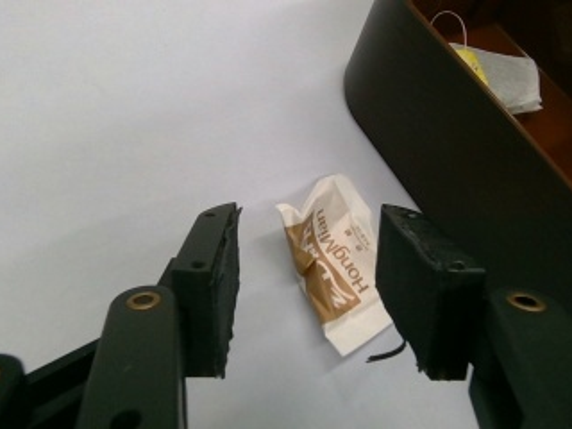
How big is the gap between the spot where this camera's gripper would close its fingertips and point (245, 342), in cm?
5.3

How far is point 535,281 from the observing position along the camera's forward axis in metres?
0.14

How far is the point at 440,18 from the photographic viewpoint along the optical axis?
0.708 ft

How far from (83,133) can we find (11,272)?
63 mm

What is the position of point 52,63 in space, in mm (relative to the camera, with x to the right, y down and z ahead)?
(-108, -70, 174)

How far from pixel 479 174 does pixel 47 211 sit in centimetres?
16.1

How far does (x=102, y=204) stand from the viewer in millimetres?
151

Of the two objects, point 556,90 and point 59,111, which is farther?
point 556,90

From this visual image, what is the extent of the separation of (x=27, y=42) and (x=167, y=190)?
4.06 inches

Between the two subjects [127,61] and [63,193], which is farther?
[127,61]

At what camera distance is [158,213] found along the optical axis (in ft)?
0.50

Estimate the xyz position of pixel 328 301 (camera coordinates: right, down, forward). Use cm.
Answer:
(1.5, 3.2, 14.3)

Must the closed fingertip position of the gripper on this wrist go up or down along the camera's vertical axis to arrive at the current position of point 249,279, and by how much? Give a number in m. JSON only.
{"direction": "down", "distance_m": 0.019}

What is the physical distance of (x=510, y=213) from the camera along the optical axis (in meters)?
0.13

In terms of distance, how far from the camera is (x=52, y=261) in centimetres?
13.9

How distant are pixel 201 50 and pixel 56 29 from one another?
0.229 feet

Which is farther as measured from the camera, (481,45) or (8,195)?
(481,45)

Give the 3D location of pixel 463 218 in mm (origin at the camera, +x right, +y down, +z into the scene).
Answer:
(70, 2, 154)

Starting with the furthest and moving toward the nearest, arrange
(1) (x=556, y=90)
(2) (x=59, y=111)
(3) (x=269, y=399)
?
(1) (x=556, y=90) → (2) (x=59, y=111) → (3) (x=269, y=399)

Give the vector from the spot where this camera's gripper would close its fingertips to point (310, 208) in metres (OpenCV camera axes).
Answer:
(0.003, -0.009, 0.048)

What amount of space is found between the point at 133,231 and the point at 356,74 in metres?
0.12

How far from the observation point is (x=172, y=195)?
6.21 inches

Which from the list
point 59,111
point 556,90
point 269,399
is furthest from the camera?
point 556,90

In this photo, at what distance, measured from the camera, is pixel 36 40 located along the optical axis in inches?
7.00

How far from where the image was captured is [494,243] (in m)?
0.14

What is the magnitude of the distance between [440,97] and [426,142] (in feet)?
0.07

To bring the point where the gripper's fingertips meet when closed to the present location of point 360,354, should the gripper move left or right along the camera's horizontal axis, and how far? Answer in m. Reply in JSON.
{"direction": "right", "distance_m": 0.021}
